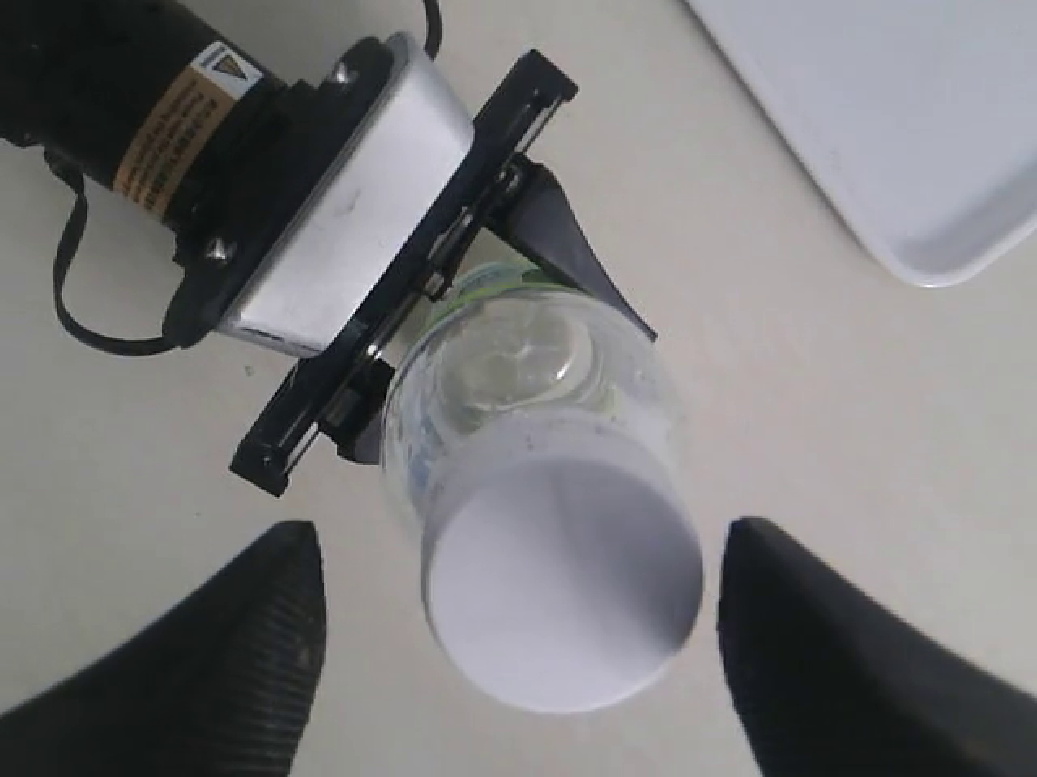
If you counted objects on each side of the photo's vertical midline, which side's count, left or right, would include the white tray at <901, 101>? Right
Laying a cloth over one half of the frame, left or right, which half leaves the part of the white tray at <901, 101> uncovered? Left
